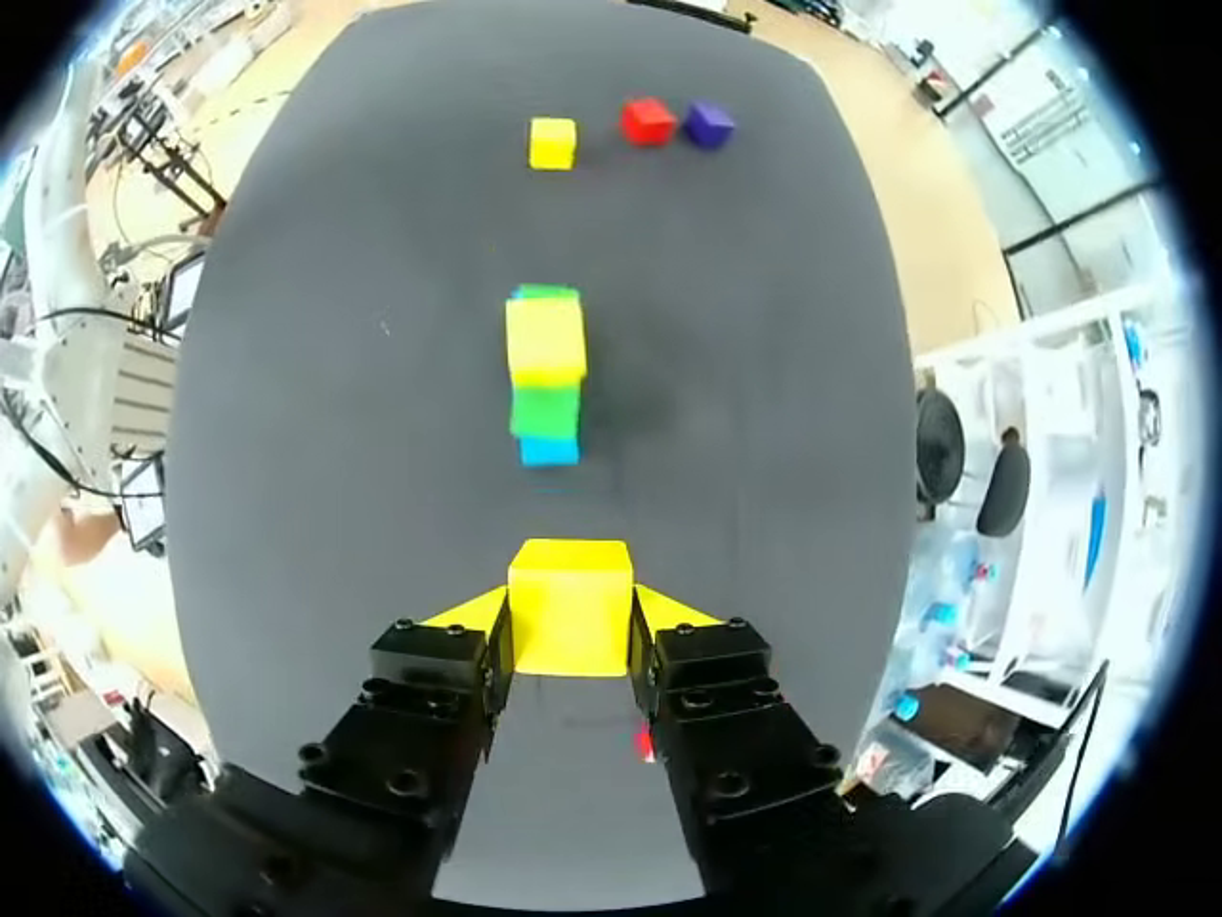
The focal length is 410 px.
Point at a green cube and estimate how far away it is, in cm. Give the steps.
Position in the image: (545, 411)
Edge pixels: (512, 412), (577, 412)
Apparent size = 577 − 512 = 65 px
Actual size ≈ 3.0 cm
Distance = focal length × actual size ÷ apparent size = 410 × 3.0 ÷ 65 = 18.9 cm
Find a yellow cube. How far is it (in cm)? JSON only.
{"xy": [554, 134], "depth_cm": 22.9}
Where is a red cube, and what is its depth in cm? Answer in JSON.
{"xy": [646, 123], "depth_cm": 24.2}
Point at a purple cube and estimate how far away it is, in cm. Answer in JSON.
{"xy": [707, 123], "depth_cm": 25.1}
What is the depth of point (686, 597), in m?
0.25
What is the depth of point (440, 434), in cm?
23.9
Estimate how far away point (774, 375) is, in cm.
27.0
